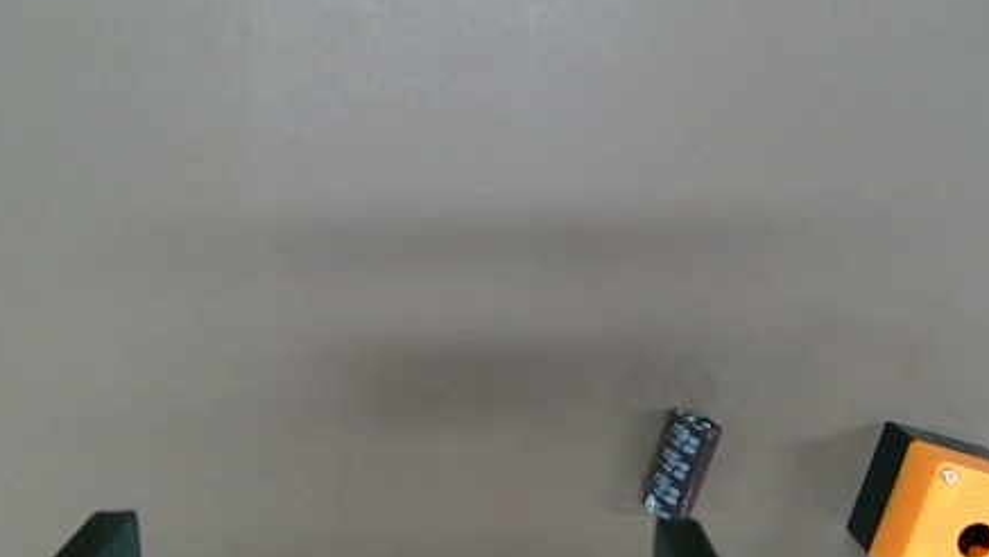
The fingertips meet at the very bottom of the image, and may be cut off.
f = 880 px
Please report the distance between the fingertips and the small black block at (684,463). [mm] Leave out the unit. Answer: 388
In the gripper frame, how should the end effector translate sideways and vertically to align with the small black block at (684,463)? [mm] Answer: right 145; down 123
